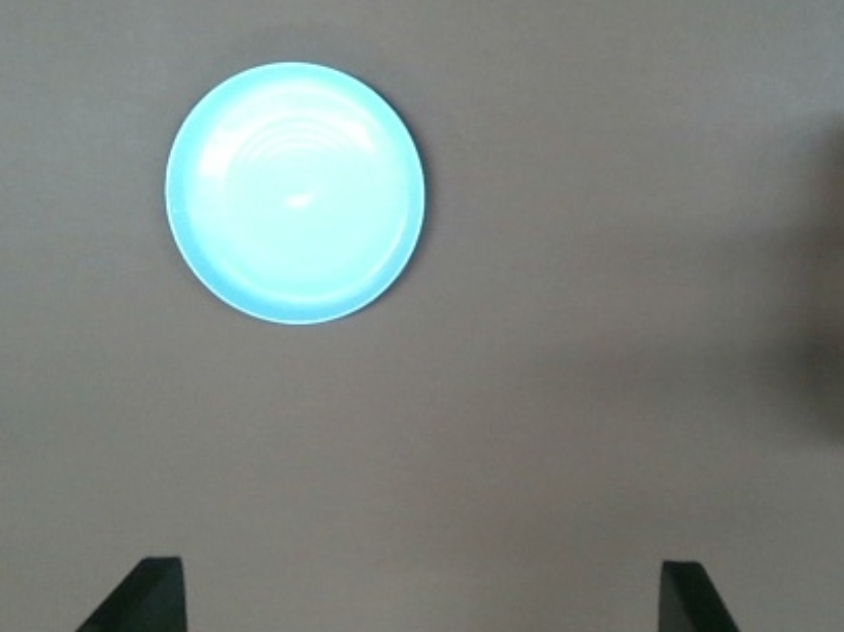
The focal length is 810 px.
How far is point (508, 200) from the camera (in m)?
0.588
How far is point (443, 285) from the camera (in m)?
0.598
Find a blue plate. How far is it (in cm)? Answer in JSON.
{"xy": [292, 173], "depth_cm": 57.7}
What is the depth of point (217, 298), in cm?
59.9
